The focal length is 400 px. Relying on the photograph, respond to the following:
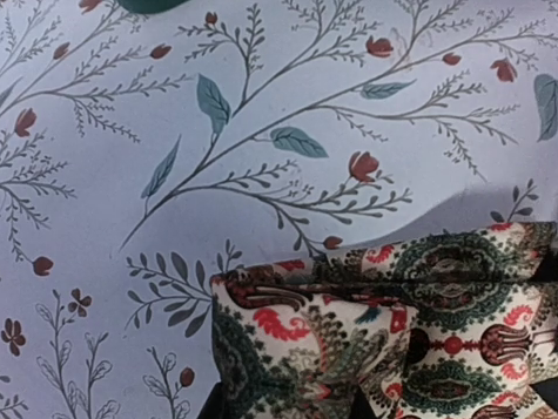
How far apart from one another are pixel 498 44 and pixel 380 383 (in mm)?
146

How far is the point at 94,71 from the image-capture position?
172 millimetres

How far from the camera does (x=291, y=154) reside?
15.1 cm

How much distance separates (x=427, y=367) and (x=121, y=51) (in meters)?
0.186

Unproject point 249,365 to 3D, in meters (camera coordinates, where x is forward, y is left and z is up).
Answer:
(0.072, 0.006, -0.030)

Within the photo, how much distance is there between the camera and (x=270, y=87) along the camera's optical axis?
0.515 feet

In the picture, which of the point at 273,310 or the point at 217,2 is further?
the point at 217,2

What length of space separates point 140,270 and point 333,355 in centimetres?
10.3

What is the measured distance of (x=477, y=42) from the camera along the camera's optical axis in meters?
0.149

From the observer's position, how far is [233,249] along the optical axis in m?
0.148

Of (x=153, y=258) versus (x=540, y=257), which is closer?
(x=540, y=257)

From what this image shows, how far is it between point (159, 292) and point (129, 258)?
0.019 m

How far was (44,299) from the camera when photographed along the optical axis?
0.509ft

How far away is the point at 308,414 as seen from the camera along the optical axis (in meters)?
0.069

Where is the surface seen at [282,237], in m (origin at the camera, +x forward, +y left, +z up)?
(0.146, -0.001, -0.010)

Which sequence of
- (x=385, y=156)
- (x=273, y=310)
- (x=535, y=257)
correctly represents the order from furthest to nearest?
(x=385, y=156), (x=535, y=257), (x=273, y=310)

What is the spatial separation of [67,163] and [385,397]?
0.159 metres

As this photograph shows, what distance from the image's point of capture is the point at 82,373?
14.7 cm

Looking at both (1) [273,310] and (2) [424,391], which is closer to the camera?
(1) [273,310]

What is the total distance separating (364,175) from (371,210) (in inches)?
0.53

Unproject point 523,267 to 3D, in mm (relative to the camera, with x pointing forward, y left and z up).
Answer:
(116, -81, -20)

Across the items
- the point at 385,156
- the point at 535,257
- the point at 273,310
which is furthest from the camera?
the point at 385,156

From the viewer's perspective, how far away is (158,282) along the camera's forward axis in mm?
149
